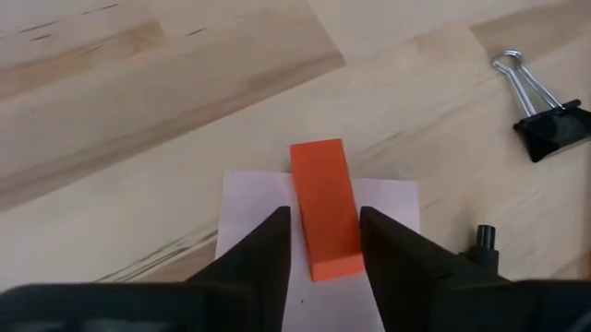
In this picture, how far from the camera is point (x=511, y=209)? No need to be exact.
128 millimeters
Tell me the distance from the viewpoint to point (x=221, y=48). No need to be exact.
132 millimeters
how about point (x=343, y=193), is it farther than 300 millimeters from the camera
no
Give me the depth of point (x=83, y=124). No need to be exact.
117 millimeters
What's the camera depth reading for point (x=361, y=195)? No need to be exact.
122 millimeters
